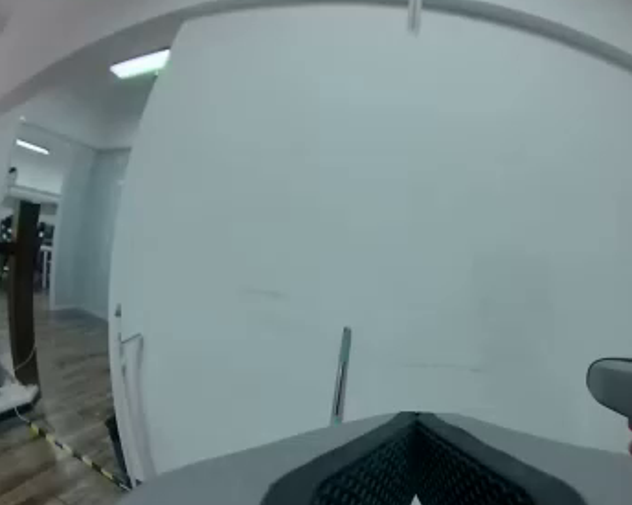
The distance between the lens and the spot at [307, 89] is 867 mm.
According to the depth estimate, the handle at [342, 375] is 758 mm from the camera.
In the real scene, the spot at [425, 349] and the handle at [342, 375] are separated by 251 mm, point to point.
